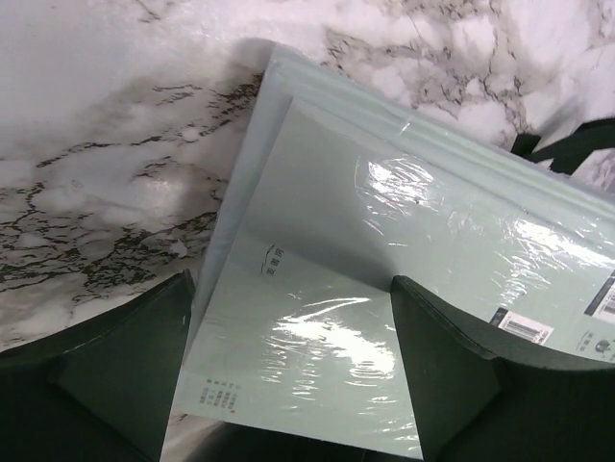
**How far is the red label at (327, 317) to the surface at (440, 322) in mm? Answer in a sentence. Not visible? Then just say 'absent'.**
absent

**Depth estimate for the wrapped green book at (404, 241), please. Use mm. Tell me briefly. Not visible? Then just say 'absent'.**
Somewhere near 147 millimetres.

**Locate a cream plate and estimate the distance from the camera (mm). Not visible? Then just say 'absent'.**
absent

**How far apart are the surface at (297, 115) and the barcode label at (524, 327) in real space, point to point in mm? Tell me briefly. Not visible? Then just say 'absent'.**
Straight line: 135 millimetres.

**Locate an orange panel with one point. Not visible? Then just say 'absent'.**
absent

